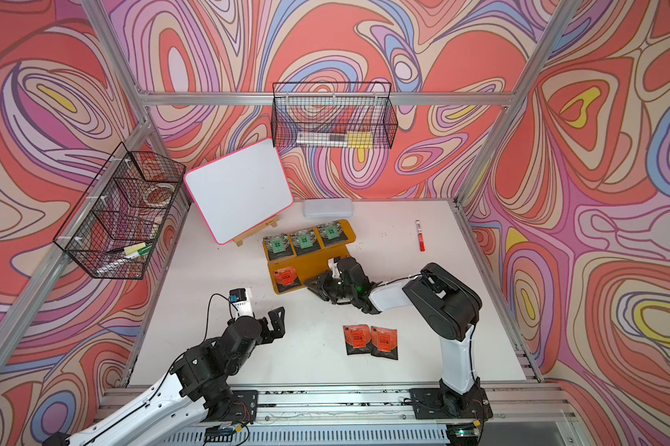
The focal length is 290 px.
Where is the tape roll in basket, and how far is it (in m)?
(154, 195), 0.890 m
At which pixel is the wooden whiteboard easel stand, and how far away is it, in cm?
(238, 240), 104.8 cm
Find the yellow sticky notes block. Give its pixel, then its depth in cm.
(355, 139), 83.5 cm
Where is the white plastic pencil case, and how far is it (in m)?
(314, 208), 1.195 m
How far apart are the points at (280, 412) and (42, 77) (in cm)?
93.9
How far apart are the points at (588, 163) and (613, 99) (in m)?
0.140
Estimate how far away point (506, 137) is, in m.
0.978
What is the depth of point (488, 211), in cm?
107.5
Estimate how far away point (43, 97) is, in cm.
60.0
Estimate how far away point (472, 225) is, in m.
1.192
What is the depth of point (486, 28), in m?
0.781
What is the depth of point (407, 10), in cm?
76.3
